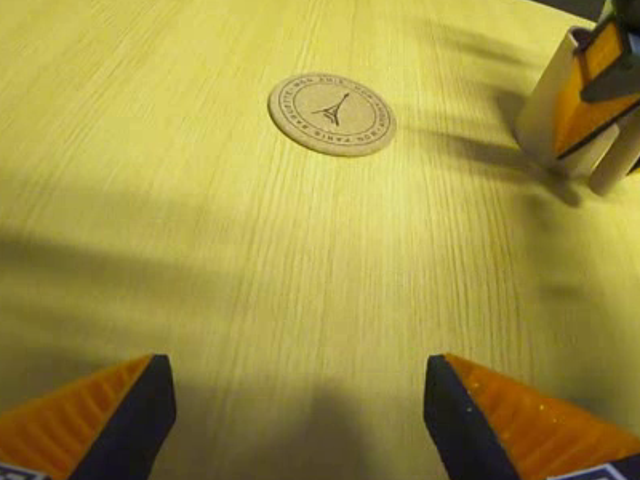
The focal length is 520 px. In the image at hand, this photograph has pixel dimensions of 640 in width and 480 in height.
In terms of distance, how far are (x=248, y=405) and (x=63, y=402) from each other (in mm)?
110

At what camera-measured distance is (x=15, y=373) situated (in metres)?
0.191

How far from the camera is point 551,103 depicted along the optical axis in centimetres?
33.2

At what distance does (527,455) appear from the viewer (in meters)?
0.101

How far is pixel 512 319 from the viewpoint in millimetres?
274

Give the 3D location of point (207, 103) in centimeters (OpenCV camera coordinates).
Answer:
(-7.6, -10.2, 32.3)

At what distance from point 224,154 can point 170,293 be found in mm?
109

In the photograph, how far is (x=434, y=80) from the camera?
1.309ft

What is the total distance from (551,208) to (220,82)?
25.6 cm

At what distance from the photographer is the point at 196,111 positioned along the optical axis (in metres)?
0.316

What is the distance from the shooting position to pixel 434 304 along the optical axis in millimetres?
270

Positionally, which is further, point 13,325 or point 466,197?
point 466,197

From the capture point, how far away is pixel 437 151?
0.347 m

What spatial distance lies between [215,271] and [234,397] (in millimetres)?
73

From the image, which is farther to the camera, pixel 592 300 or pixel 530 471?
pixel 592 300

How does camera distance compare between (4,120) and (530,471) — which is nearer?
(530,471)

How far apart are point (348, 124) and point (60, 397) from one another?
276 mm

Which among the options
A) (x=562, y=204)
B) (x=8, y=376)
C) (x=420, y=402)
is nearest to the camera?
(x=8, y=376)

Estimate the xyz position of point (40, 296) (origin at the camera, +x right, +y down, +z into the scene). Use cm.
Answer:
(-13.1, 3.6, 21.8)

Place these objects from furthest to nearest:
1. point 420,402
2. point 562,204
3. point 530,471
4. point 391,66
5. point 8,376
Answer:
point 391,66
point 562,204
point 420,402
point 8,376
point 530,471

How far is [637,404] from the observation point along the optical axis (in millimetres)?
256

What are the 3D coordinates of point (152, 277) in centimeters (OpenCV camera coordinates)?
(-8.1, 2.3, 24.1)

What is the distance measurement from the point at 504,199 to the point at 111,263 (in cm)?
24.9
